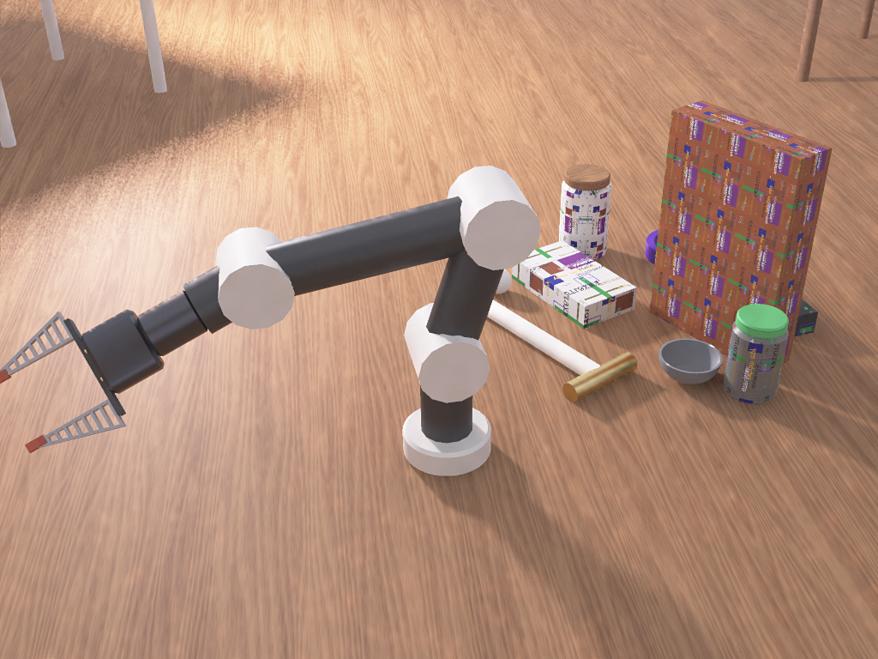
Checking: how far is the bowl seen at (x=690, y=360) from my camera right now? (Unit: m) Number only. 1.40
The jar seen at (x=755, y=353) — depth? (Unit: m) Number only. 1.28
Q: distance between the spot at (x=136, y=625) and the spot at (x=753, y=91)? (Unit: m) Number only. 1.77
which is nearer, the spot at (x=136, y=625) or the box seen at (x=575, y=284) spot at (x=136, y=625)
